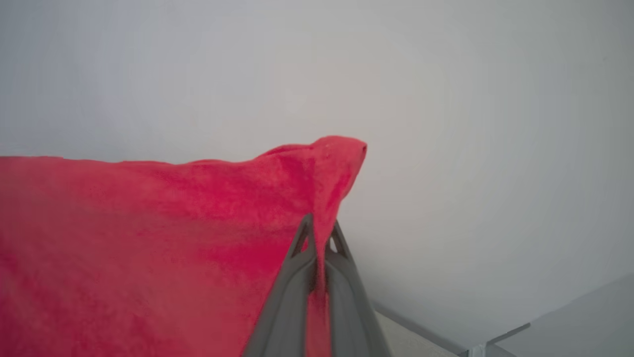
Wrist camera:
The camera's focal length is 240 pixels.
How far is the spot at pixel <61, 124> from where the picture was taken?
roughly 79.6 cm
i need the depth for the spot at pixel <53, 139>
roughly 79.7 cm
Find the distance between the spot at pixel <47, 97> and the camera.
roughly 71.7 cm
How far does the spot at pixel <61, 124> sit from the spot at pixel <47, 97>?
roughly 10.9 cm
